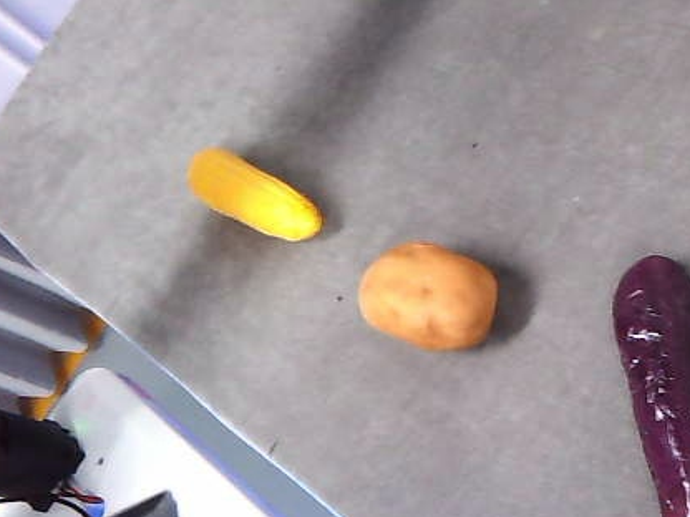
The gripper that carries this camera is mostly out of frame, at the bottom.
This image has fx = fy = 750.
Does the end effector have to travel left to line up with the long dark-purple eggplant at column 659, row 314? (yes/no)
No.
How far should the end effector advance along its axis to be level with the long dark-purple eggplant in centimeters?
Approx. 24.8 cm.
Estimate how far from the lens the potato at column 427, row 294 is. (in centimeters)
Approx. 42.7 cm.
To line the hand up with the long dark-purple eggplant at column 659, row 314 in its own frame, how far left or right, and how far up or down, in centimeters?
Right: 10.9 cm, then down: 4.1 cm.
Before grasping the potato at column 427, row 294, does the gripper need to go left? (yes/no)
Yes.
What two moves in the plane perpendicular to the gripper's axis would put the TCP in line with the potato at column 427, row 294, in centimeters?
Left: 1.0 cm, then down: 4.4 cm.
